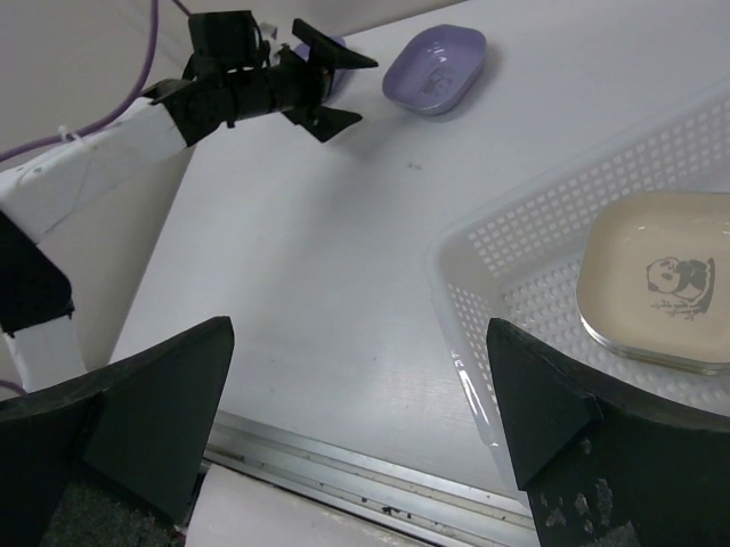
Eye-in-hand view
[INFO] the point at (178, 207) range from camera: 899mm
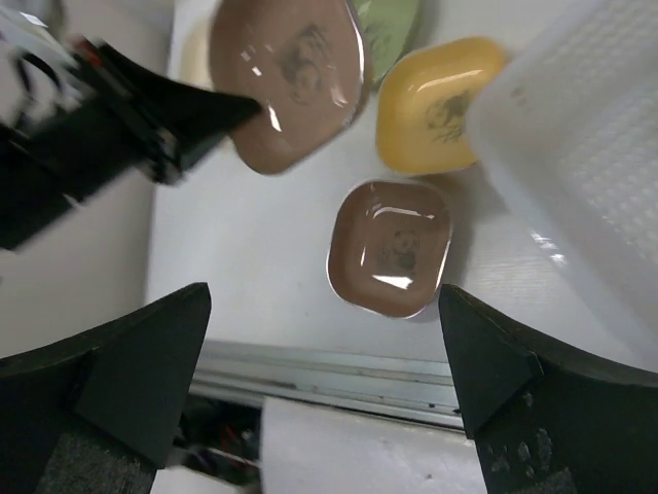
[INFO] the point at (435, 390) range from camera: 416mm
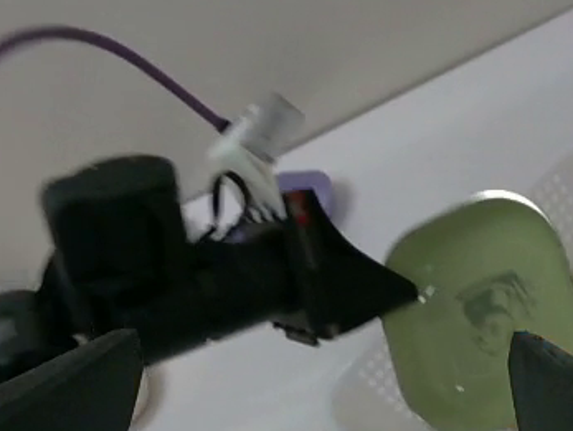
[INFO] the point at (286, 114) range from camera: 405mm
